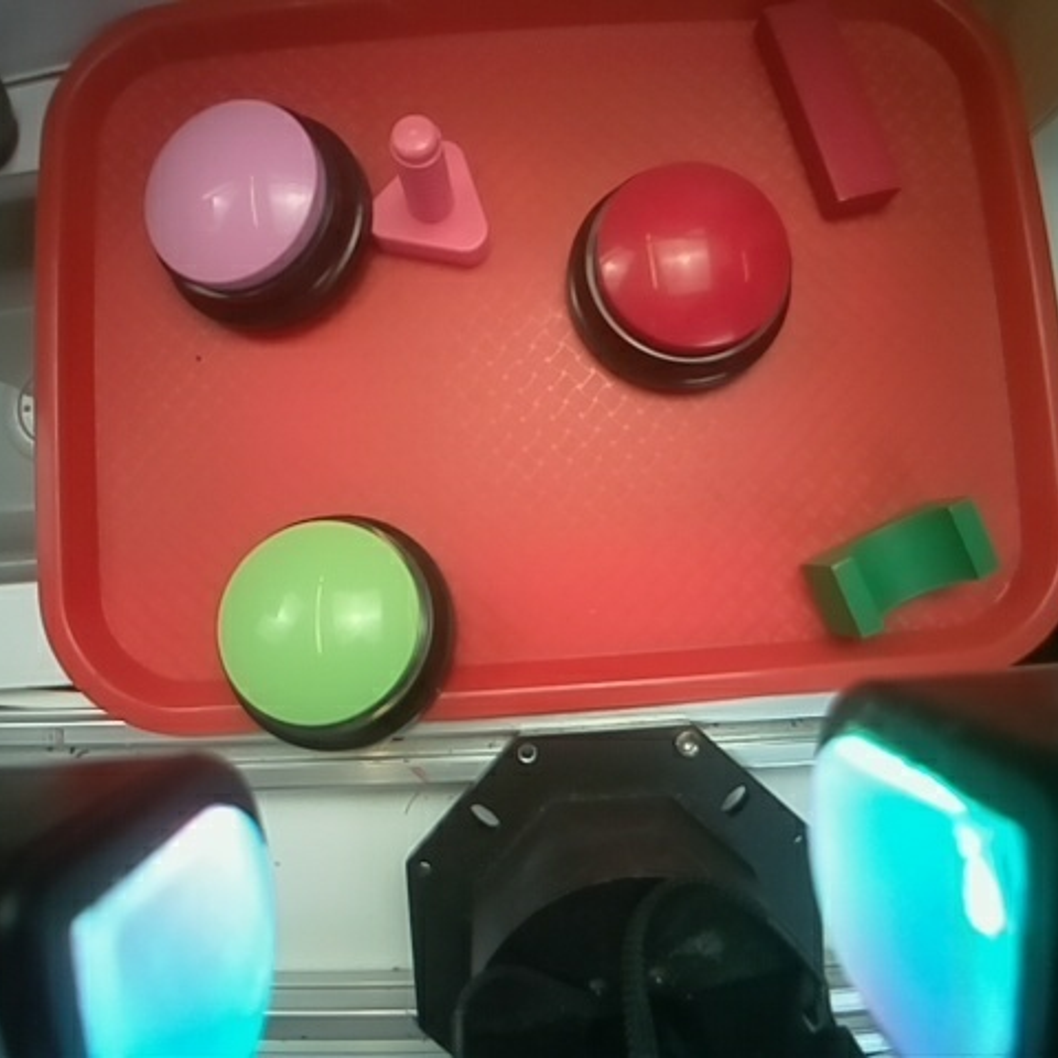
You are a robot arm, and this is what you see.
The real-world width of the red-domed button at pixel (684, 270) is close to 7.5 centimeters.
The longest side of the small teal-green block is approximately 6.8 centimeters.
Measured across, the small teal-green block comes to 3.2 centimeters.
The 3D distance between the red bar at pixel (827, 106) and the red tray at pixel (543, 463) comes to 18.9 centimeters.
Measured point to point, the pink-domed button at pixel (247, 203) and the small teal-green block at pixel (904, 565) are 27.6 centimeters apart.
